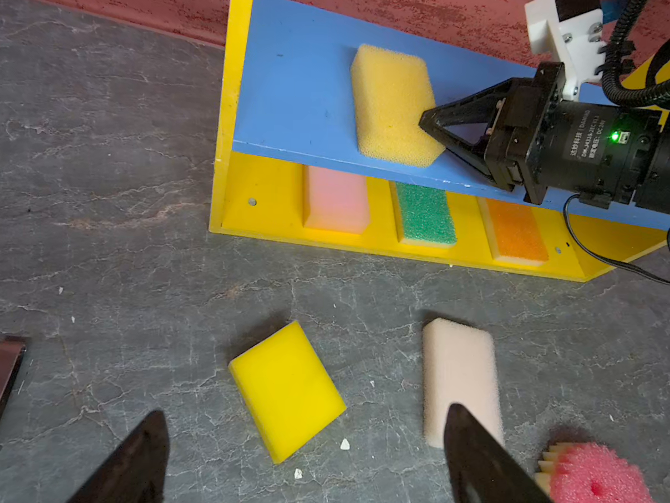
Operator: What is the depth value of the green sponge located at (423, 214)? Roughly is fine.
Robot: That's 18 in.
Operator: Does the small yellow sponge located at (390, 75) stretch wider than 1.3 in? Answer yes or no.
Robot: Yes.
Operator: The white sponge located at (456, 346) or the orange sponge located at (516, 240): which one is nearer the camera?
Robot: Looks like the white sponge.
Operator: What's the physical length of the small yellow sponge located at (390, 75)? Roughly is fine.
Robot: Best guess, 4 in.
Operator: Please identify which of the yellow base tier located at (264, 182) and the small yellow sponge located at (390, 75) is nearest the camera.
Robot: That's the small yellow sponge.
